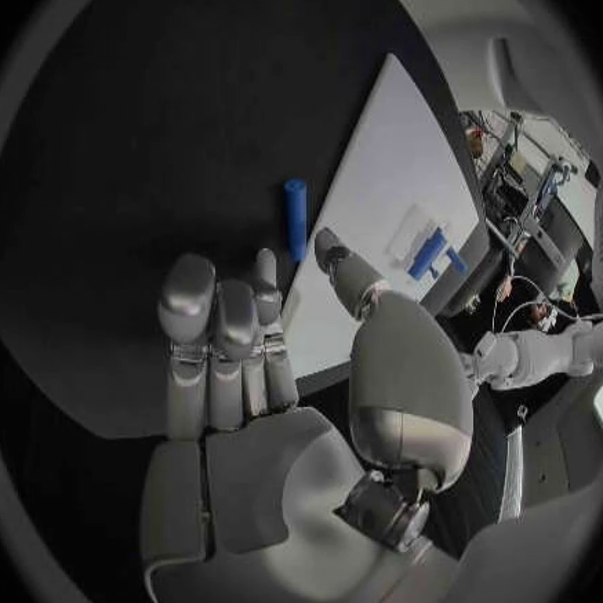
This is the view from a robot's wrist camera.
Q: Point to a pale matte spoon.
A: not visible
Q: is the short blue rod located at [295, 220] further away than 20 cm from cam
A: no
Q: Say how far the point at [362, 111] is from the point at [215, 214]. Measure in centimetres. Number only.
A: 12
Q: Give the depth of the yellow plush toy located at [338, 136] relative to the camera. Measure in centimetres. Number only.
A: yellow plush toy not found
